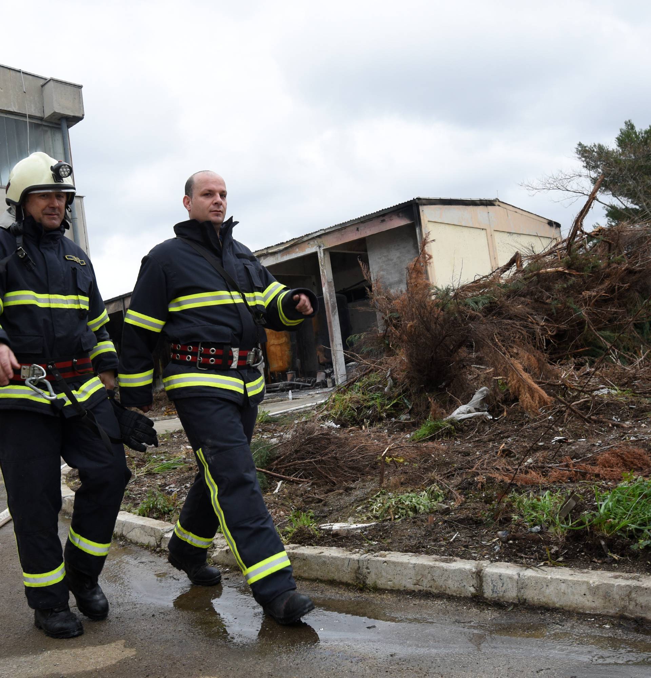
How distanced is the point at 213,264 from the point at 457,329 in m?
3.97

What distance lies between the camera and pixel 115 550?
15.4ft

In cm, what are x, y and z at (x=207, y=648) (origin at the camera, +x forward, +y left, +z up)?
(278, 48, -127)

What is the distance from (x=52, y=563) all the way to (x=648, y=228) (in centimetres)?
728

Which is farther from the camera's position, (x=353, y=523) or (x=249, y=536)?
(x=353, y=523)

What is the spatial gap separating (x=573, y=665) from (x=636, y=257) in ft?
21.0

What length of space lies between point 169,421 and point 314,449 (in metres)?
7.41

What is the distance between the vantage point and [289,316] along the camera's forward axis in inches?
141

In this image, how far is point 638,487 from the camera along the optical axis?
10.7 feet

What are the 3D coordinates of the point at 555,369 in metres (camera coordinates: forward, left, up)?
(6.55, -2.23, -0.30)

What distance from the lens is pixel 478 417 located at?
20.5 feet

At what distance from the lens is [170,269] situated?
338cm

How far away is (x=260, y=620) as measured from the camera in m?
3.07

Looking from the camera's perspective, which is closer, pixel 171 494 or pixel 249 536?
pixel 249 536

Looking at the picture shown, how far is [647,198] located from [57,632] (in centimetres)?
2063

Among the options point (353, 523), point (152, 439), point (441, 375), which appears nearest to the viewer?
point (152, 439)

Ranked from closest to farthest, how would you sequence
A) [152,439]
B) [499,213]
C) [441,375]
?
[152,439] < [441,375] < [499,213]

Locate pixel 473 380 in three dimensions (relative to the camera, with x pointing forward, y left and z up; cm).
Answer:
(690, -151, -42)

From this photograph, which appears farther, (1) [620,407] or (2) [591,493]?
(1) [620,407]

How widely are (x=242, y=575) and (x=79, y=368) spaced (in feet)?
4.99

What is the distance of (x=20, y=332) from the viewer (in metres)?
3.17

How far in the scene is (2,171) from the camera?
18359 mm

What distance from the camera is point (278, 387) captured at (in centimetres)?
1828
